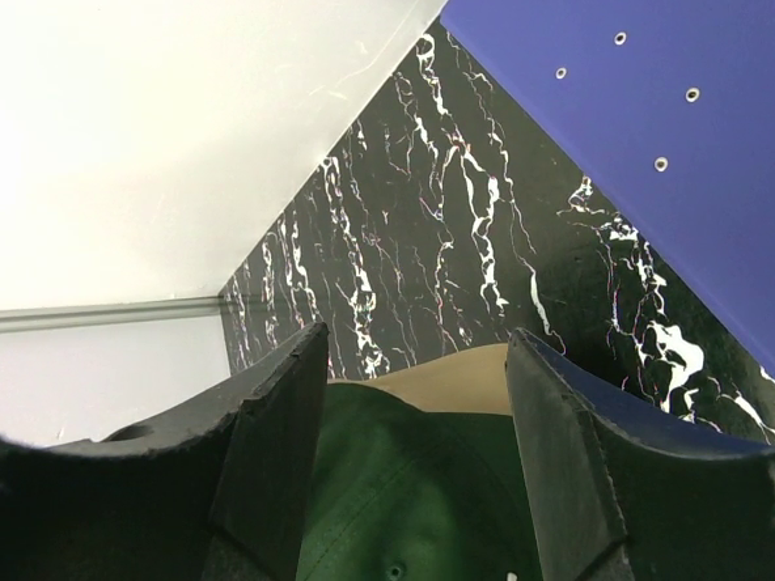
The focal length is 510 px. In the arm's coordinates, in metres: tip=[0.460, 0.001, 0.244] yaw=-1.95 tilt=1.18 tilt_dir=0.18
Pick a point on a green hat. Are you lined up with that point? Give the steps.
Green hat: at (418, 496)
Going straight down, the gripper lands at: (734, 312)
Gap right in the picture ≈ -0.068 m
Gap up in the picture ≈ -0.080 m
Picture right, in the arm's axes = (cos(yaw), sin(yaw)) = (cos(-1.95), sin(-1.95)) = (-0.370, -0.929)
Picture up, in the arm's axes = (-sin(yaw), cos(yaw)) = (0.929, -0.370)
Move = gap right × picture right + gap up × picture up = -0.068 × (-0.370, -0.929) + (-0.080) × (0.929, -0.370) = (-0.049, 0.093) m
Target = tip + move = (0.460, 0.001) + (-0.049, 0.093) = (0.411, 0.094) m
Length of the move = √((-0.049)² + 0.093²) = 0.105 m
Lined up (within 0.02 m)? 0.105 ≥ 0.02, so no
